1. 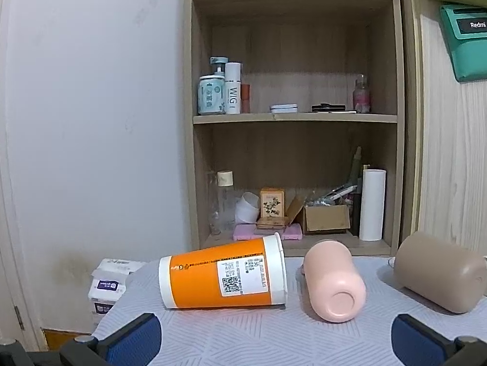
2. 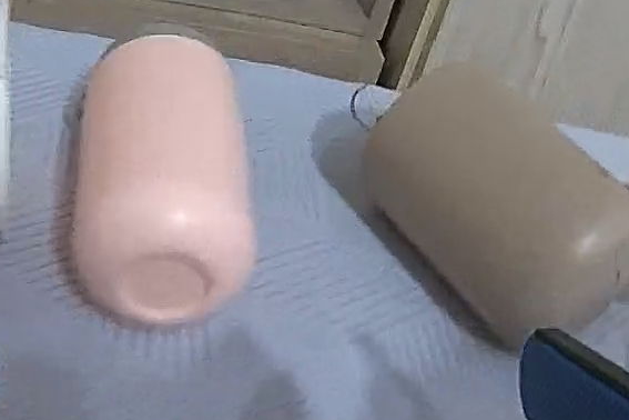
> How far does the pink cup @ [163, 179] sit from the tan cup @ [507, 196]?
roughly 12.8 cm
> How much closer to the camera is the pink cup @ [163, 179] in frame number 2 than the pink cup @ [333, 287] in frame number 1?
10.3 cm
